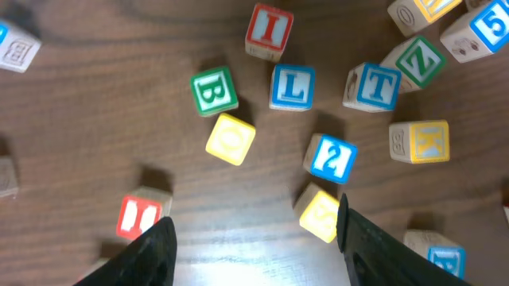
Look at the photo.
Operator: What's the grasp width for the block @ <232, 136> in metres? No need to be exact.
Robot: 0.03 meters
